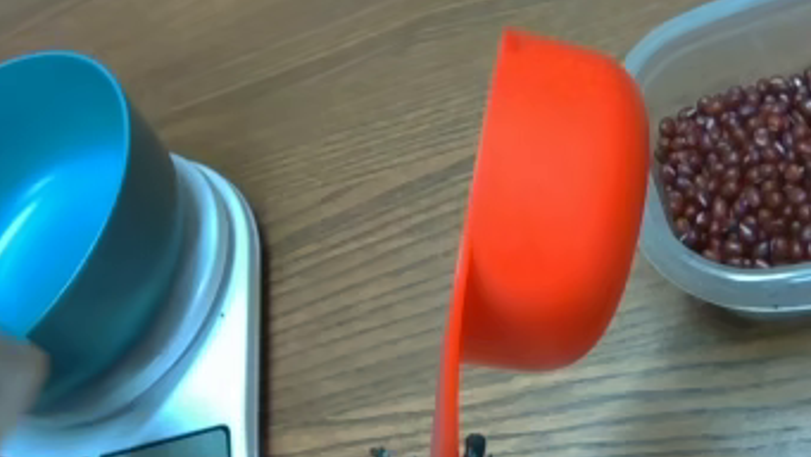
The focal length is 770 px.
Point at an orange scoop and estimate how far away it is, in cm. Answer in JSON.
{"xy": [560, 170], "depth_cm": 12.0}
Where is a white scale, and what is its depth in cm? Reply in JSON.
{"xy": [158, 424], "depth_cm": 33.7}
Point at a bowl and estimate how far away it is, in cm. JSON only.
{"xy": [10, 220], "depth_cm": 39.8}
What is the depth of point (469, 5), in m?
0.427
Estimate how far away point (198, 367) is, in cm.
34.4
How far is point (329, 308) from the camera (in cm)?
36.3
